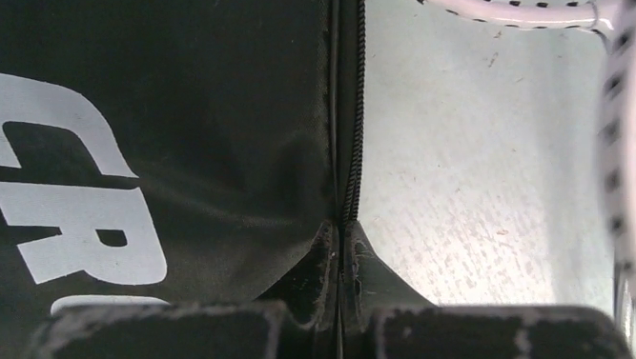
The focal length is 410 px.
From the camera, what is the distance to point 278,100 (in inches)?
5.79

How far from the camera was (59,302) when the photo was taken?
0.545ft

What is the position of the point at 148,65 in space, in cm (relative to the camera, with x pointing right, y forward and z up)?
(-5.7, 14.1, 3.9)

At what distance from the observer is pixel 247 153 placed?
153mm

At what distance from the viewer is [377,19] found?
0.466 ft

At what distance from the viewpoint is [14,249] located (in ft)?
0.518

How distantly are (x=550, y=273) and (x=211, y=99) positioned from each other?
0.165 m

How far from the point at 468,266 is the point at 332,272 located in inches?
4.10

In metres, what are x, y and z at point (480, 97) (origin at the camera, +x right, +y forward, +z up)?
(0.063, 0.153, 0.032)

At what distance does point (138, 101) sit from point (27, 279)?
3.25 inches

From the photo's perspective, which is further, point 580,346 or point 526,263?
point 526,263

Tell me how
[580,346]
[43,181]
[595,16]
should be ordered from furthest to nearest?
1. [43,181]
2. [595,16]
3. [580,346]

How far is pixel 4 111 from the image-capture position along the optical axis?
14.2 centimetres

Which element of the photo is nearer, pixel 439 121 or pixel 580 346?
pixel 580 346

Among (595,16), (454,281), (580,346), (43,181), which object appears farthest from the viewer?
(454,281)

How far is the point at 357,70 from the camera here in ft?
0.473

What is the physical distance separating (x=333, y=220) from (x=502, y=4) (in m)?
0.093

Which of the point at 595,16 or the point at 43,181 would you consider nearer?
the point at 595,16

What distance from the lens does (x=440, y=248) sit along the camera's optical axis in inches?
6.79

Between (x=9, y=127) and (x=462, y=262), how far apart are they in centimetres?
17.8

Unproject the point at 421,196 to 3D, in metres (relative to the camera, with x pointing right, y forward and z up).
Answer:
(0.043, 0.164, -0.007)

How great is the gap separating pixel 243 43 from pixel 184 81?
0.024 meters

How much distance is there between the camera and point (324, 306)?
7.5 cm
